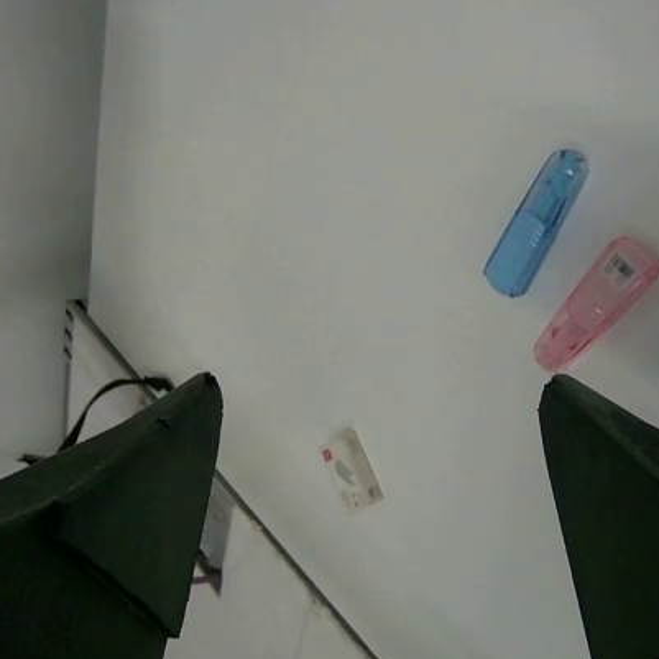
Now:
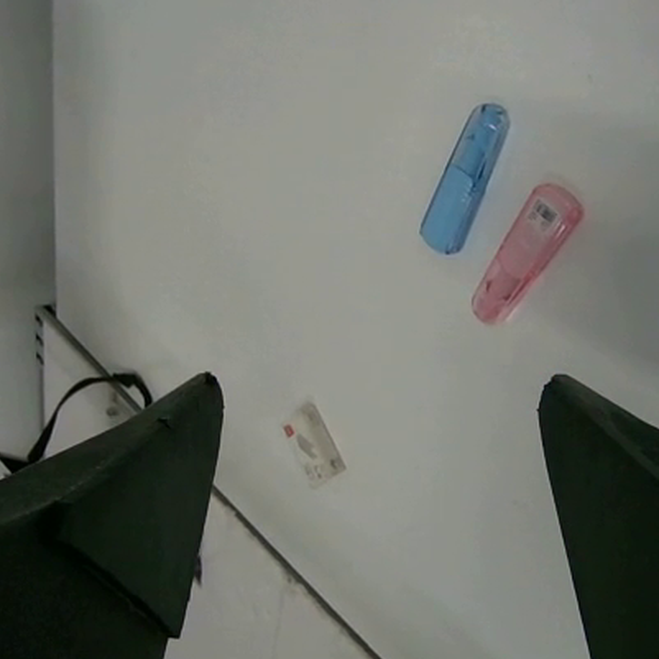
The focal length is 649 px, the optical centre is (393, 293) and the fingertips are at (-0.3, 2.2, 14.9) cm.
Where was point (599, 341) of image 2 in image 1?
out of view
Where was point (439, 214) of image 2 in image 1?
[506, 256]
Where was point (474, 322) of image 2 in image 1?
[534, 368]
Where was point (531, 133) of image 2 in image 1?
[612, 182]
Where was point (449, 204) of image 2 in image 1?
[517, 247]
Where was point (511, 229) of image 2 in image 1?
[583, 279]
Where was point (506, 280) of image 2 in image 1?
[574, 330]
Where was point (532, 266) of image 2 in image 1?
[602, 319]
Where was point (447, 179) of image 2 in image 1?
[517, 222]
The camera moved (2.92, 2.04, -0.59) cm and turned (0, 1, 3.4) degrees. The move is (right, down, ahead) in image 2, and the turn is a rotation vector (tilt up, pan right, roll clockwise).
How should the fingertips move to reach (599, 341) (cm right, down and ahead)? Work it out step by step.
Match in image 1: out of view, so can't triangulate
Depth ≈ 32.1 cm
Right of the camera = (x - centre x) * depth / focal length = (599 - 393) * 32.1 / 649 = 10.2 cm
Down from the camera = (y - centre y) * depth / focal length = (341 - 293) * 32.1 / 649 = 2.4 cm
Offset = (right, down, depth) - fingertips = (10.2, 2.4, 32.1) - (-0.3, 2.2, 14.9) = (10.5, 0.2, 17.2) cm
Would the fingertips close on that exact spot? no
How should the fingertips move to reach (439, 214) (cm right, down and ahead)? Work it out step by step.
Match in image 1: (506, 256)
Lens distortion: small
With the camera's turn undone = (506, 256) rotated by (0, -1, -3.4) degrees = (492, 250)
Parallax in x = 492 - 439 = 53 px
Pixels from centre = 492 - 393 = 99 px
Depth = (focal length * move right - pixels from centre * move ahead) / parallax = (649 * 2.92 - 99 * (-0.59)) / 53 = (1895.08 - (-58.41)) / 53 = 1953.49 / 53 = 36.9 cm
Right of the camera = (x - centre x) * depth / focal length = (439 - 393) * 36.9 / 649 = 2.6 cm
Down from the camera = (y - centre y) * depth / focal length = (214 - 293) * 36.9 / 649 = -4.5 cm
Offset = (right, down, depth) - fingertips = (2.6, -4.5, 36.9) - (-0.3, 2.2, 14.9) = (2.9, -6.7, 22.0) cm
Would the fingertips close on that exact spot? no
